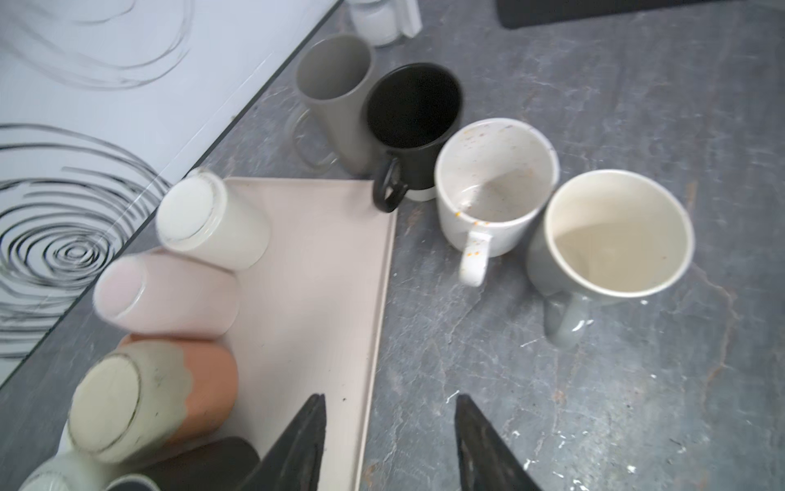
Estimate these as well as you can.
**Question:** Knock the black mug at 415,99 into the cream mug at 611,248: which way does the cream mug at 611,248 go on camera, left or right?
**Answer:** Right

**Question:** Of left or right, which half of the picture lacks the cream mug at 611,248?
**Answer:** Left

**Question:** Scanning the photo bottom row first and moving up, which gets encountered later, the cream mug at 611,248 or the black mug at 415,99?
**Answer:** The black mug

**Question:** Would the grey mug at 336,75 survive a crop that discards everything to the right of the gripper?
**Answer:** Yes

